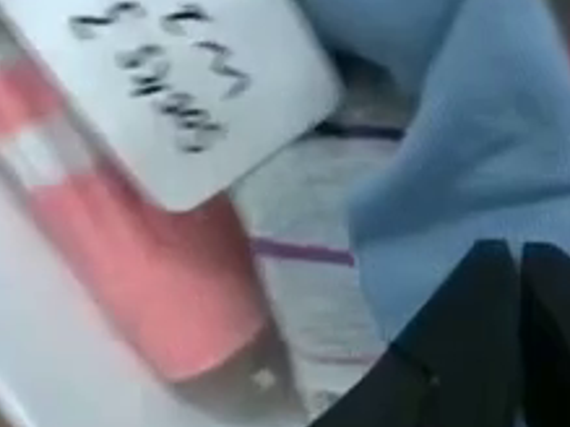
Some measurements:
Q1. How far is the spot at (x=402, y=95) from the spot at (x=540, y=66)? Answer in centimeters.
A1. 2.5 centimeters

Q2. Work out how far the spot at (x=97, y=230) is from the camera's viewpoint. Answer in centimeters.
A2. 15.8 centimeters

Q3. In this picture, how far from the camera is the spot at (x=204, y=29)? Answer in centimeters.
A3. 12.8 centimeters

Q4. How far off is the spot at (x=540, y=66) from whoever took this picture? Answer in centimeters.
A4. 11.6 centimeters

